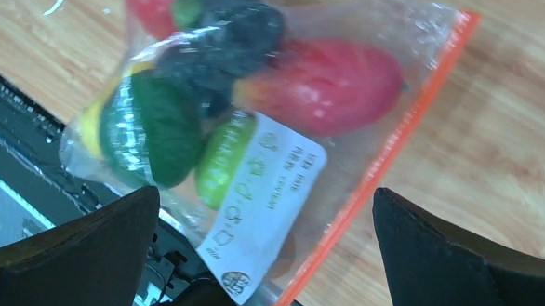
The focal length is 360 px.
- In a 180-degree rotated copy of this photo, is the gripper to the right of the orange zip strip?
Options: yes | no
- yes
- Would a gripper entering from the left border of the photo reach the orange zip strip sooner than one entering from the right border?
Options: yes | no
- no
